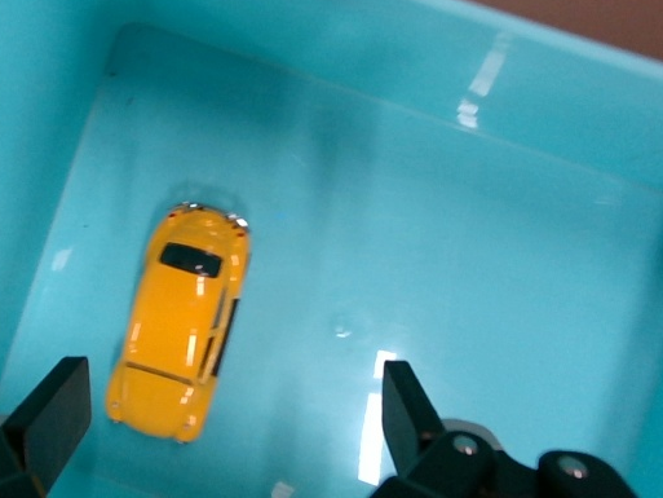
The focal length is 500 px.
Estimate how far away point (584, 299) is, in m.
0.238
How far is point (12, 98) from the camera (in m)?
0.191
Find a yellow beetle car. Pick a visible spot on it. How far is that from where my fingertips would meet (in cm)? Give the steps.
Where the fingertips would meet: pixel (240, 371), depth ≈ 16.4 cm
Yellow beetle car: pixel (164, 375), depth ≈ 21.3 cm
Forward = object depth - fingertip depth = 21.3 - 16.4 = 4.9 cm
Right of the fingertips ≈ -3.6 cm
Down from the fingertips ≈ 2.0 cm
Straight-line distance = √(forward² + right² + down²) = √(4.9² + (-3.6)² + 2.0²) = 6.4 cm
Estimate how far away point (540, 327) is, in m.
0.239
